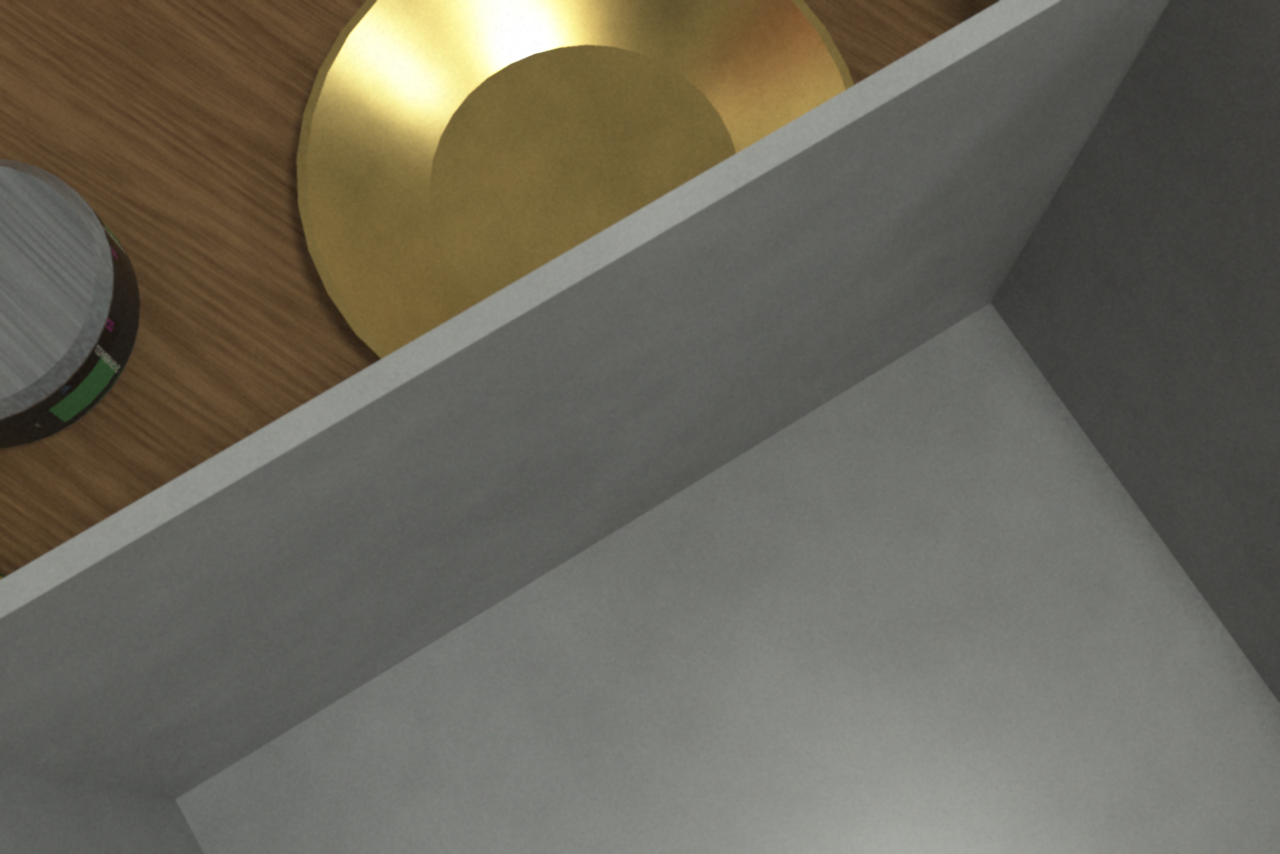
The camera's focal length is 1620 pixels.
which nearer the surface at (569, 90) vs the surface at (1195, 145) ... the surface at (1195, 145)
Euclidean distance the surface at (569, 90) to the surface at (967, 595) ... 0.21 m
depth at the surface at (5, 438) ... 0.49 m
the surface at (948, 475) range from camera ... 0.49 m
range the surface at (1195, 145) to the surface at (698, 494) ... 0.19 m
the surface at (967, 595) depth estimate ... 0.48 m
